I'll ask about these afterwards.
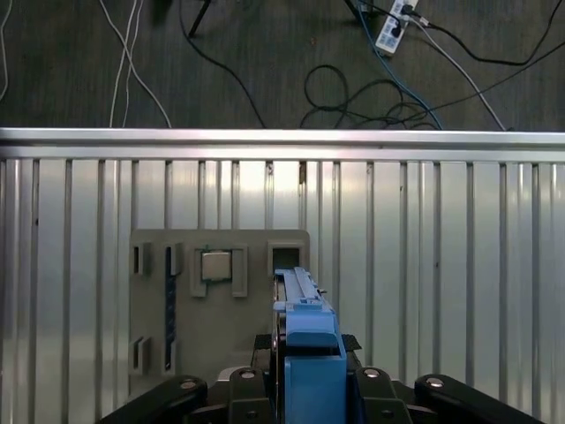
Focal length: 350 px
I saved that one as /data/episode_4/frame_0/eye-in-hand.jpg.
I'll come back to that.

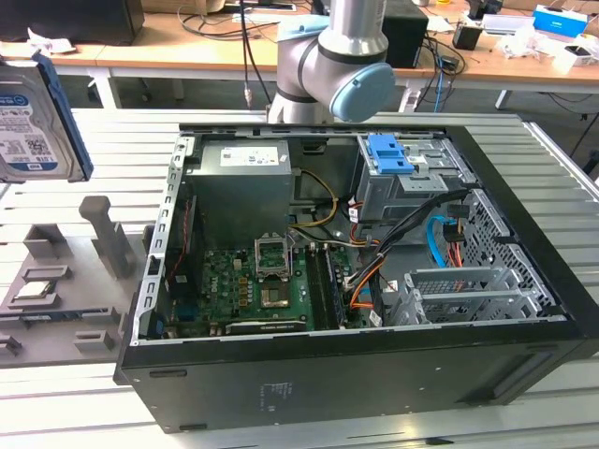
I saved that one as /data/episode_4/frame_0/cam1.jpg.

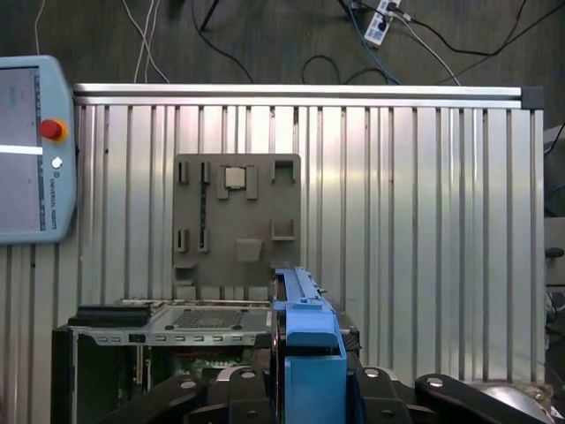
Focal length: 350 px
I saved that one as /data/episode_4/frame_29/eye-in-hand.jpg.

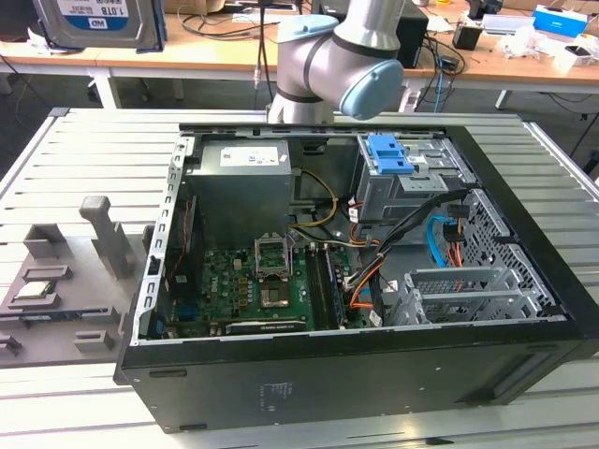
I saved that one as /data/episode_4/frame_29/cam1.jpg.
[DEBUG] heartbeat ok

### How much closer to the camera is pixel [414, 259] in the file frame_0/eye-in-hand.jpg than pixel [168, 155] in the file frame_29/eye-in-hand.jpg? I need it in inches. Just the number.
6.8

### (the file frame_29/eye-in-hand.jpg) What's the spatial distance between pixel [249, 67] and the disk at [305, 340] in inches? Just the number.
58.0

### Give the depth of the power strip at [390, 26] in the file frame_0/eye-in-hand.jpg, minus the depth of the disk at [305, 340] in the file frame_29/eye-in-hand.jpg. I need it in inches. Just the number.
44.0

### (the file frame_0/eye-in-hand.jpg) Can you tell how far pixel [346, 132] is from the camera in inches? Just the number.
16.4

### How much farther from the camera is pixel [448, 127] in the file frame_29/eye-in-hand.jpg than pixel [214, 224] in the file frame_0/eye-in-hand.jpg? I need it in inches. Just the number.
6.8

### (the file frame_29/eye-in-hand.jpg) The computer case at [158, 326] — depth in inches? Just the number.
16.9

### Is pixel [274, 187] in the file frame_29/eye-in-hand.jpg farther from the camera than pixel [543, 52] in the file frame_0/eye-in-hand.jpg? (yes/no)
No.

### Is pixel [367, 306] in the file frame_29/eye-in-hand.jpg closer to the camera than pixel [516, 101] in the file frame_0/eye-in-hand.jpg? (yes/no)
Yes.

